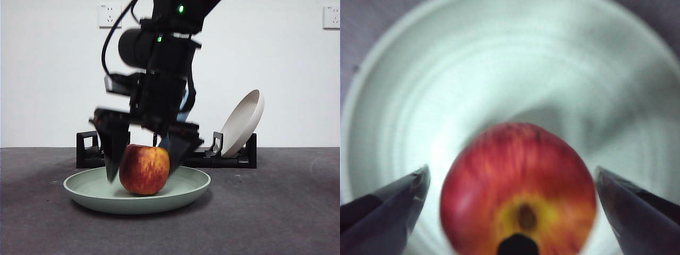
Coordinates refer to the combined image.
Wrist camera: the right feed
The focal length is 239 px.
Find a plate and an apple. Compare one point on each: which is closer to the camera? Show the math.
Plate: pixel (500, 69), depth ≈ 14.4 cm
Apple: pixel (518, 188), depth ≈ 8.4 cm
Comparison: 8.4 < 14.4
Closer: apple
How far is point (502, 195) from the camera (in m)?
0.084
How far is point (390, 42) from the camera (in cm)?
11.7
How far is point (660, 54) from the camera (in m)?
0.133
